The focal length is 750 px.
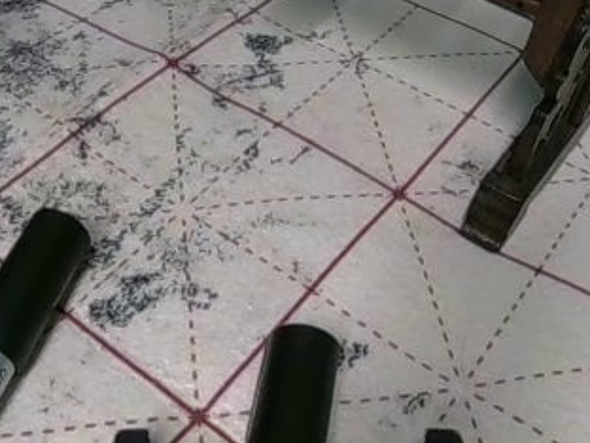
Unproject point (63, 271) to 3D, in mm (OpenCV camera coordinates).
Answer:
(-65, 14, 205)

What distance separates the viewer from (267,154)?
25.4 centimetres

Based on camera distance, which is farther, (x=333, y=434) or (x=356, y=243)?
(x=356, y=243)

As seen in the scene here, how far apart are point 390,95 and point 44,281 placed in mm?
145

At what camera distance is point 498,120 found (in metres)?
0.275

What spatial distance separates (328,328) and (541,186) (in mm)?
88

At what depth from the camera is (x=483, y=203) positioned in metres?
0.230

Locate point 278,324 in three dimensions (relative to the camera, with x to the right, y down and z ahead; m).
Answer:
(-0.005, 0.029, 0.212)

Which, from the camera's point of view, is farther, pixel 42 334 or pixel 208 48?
pixel 208 48

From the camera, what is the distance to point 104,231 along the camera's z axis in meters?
0.228

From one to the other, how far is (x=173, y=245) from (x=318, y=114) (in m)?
0.078

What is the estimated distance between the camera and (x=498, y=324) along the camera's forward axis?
217 mm

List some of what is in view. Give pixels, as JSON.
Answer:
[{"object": "water-based marker", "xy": [290, 419]}]

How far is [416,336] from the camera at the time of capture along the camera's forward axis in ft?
0.696

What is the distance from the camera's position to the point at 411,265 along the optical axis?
0.228 metres

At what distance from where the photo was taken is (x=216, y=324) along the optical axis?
21.0cm

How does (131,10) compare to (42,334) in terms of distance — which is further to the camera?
(131,10)
